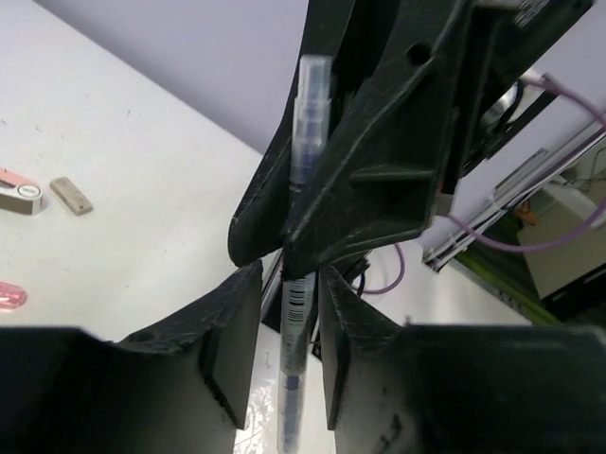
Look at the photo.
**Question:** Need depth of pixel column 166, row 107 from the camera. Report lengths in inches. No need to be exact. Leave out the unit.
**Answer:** 27

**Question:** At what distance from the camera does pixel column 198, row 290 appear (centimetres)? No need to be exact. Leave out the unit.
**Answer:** 47

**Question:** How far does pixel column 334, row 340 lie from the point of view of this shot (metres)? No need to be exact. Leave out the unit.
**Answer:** 0.07

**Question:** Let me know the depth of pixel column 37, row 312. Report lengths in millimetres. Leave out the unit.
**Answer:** 356

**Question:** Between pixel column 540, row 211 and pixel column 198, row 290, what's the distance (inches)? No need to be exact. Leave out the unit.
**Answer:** 157

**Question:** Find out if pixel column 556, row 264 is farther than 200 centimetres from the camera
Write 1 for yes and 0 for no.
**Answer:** 1

